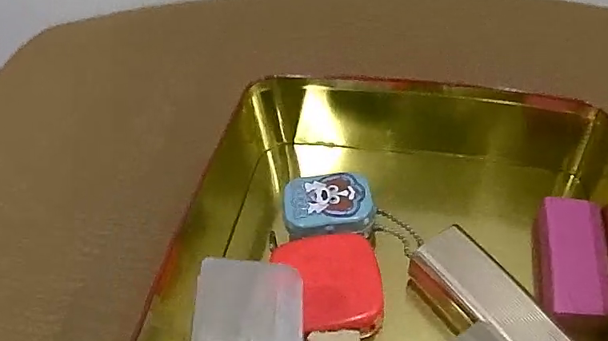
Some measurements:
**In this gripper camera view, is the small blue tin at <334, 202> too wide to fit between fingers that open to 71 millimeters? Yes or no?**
No

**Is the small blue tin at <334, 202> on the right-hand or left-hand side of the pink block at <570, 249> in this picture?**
Left

